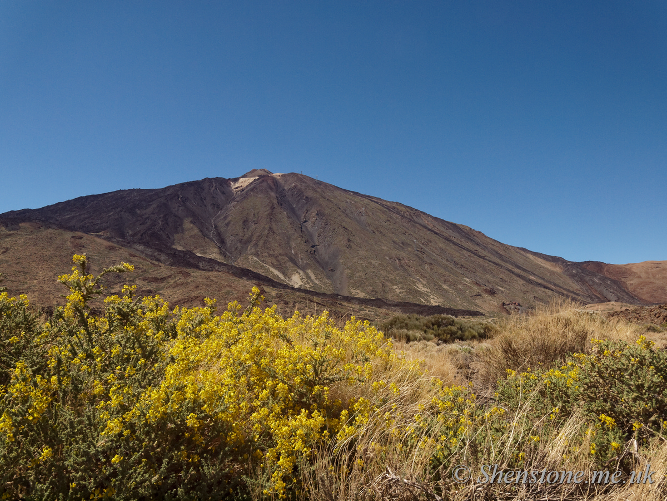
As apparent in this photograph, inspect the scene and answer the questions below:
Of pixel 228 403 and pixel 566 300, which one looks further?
pixel 566 300

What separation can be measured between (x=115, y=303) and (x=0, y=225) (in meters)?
37.2

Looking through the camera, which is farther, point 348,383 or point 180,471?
point 348,383

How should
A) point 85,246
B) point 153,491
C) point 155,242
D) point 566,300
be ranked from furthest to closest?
point 155,242 > point 85,246 > point 566,300 > point 153,491

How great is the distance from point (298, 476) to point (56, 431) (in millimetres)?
1906

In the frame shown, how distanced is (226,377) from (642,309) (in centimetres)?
1996

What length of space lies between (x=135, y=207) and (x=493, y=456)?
89.1m

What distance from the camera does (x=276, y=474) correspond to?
2396 mm

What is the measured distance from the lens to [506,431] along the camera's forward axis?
2.76 metres

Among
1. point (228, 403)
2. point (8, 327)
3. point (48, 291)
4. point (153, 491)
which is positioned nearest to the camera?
point (153, 491)

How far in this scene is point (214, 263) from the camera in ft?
125

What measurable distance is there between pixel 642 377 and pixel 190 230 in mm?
75110

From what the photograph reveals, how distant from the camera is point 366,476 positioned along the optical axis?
2637 mm

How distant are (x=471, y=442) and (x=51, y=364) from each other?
3.88m

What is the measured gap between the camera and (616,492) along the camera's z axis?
223 cm

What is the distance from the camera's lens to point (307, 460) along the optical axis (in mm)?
2703

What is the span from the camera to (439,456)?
2.61m

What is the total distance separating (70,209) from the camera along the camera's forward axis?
75688 millimetres

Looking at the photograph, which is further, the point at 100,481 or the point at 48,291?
the point at 48,291

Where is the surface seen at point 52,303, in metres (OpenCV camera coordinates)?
(-13.89, 2.62, 15.81)

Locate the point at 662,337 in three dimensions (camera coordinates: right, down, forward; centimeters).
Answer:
(863, 227, 840)

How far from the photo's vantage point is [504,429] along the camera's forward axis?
3.06 m

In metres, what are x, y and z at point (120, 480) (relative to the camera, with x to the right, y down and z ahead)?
(-1.46, 1.58, 2.20)
